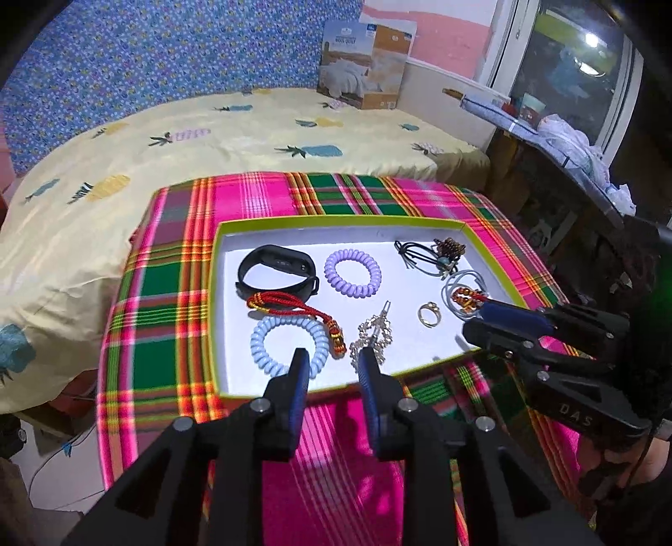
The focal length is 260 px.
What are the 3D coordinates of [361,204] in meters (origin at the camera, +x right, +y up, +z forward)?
(0.037, 0.108, 0.318)

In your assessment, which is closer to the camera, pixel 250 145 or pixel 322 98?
pixel 250 145

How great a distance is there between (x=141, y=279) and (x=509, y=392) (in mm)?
349

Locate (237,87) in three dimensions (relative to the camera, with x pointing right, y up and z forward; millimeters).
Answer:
(-480, 1018, 951)

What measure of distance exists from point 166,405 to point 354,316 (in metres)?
0.157

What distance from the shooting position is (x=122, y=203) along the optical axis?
1.144 feet

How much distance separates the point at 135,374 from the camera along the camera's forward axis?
13.7 cm

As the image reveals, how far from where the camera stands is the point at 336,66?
3.383ft

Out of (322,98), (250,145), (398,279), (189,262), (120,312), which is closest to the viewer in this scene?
(120,312)

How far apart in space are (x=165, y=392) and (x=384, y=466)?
15.2 cm

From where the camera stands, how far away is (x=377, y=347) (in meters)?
0.188

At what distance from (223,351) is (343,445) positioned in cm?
10.0

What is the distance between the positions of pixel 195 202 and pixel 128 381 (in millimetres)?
213

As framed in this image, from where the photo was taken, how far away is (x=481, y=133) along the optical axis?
0.967 m

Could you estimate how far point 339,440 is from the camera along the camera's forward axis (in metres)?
0.144

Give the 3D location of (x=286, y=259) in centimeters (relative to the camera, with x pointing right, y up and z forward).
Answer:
(-3.8, 2.4, 21.2)

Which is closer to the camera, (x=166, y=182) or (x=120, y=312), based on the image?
(x=120, y=312)

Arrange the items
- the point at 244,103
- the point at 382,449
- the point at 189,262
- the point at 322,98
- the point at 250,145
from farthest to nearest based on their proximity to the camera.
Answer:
1. the point at 322,98
2. the point at 244,103
3. the point at 250,145
4. the point at 189,262
5. the point at 382,449

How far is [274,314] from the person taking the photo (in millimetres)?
187

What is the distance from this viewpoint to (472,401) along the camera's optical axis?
175mm

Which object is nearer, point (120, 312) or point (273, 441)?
point (273, 441)

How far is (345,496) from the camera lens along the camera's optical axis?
0.120 metres

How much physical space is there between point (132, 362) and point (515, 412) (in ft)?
1.046
